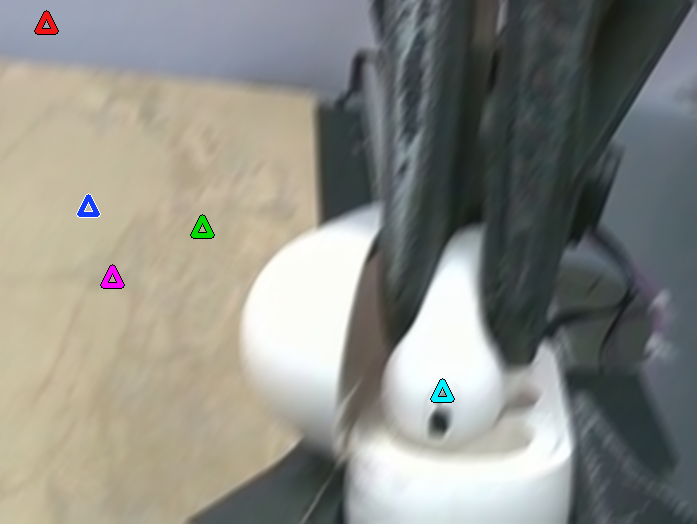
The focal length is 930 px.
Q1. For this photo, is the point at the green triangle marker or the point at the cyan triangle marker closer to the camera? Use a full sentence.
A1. Between the point at the green triangle marker and the point at the cyan triangle marker, the one more in the foreground is the point at the cyan triangle marker.

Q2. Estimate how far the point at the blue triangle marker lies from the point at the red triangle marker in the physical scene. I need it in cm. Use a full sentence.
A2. Going straight from the point at the red triangle marker to the point at the blue triangle marker covers 20.7 centimetres.

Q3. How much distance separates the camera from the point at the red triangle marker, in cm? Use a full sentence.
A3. The point at the red triangle marker sits 68.9 centimetres from the camera.

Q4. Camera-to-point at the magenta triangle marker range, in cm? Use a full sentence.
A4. The point at the magenta triangle marker sits 50.0 centimetres from the camera.

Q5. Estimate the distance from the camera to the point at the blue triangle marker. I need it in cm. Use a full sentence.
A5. Relative to the camera, the point at the blue triangle marker sits at a depth of 54.6 centimetres.

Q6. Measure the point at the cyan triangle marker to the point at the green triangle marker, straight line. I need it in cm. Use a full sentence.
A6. The estimated distance from the point at the green triangle marker to the point at the cyan triangle marker is 45.4 centimetres.

